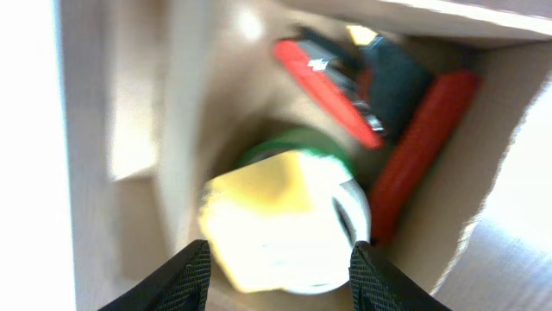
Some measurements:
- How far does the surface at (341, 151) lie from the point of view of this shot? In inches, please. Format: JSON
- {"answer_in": 9}
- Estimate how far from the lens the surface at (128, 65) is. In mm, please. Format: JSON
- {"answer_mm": 276}
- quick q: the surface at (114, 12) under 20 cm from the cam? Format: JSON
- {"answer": false}
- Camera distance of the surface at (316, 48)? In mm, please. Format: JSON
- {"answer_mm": 200}
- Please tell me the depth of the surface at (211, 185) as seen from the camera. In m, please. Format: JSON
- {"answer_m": 0.16}
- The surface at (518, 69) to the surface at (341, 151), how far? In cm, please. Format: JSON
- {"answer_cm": 13}
